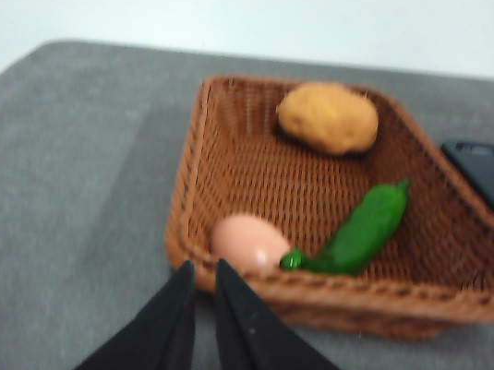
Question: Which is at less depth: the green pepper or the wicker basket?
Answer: Should be the green pepper.

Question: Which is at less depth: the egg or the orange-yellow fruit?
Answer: the egg

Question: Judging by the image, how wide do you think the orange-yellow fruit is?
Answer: Around 9.2cm, I'd say.

